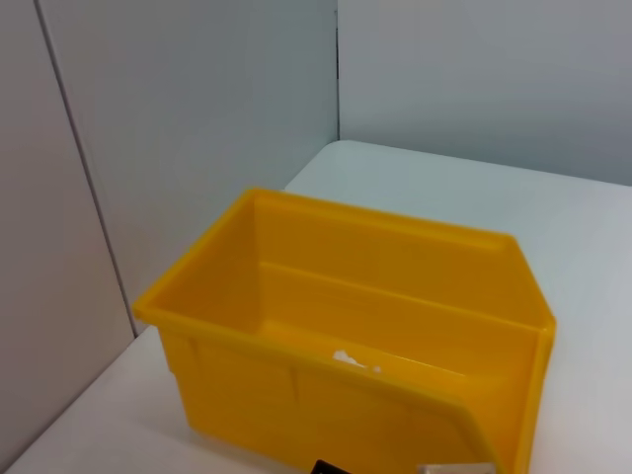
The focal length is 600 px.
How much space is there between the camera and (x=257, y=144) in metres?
0.593

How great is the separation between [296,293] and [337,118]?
1.247 feet

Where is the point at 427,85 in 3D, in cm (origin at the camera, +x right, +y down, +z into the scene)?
(14.3, -18.8, 73.4)

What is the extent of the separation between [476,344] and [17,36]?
1.106 ft

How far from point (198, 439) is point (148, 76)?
0.834 ft

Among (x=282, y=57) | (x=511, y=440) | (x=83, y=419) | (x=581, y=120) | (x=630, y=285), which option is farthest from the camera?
(x=581, y=120)

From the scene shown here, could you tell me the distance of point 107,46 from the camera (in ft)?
1.280

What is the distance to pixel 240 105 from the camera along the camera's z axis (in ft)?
1.806

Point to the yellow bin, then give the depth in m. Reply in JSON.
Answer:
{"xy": [346, 394], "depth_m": 0.305}

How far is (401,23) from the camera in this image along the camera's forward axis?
2.295 ft

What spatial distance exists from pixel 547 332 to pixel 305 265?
16.6 cm

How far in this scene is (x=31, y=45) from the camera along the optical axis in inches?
13.36

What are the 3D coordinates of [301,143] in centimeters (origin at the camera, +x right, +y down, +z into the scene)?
(-0.9, -11.0, 68.6)

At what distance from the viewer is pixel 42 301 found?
38.7 centimetres

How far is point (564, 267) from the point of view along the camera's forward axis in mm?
534

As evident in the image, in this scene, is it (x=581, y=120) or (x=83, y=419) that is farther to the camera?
(x=581, y=120)

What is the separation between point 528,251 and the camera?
21.86 inches

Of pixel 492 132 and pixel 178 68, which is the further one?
pixel 492 132
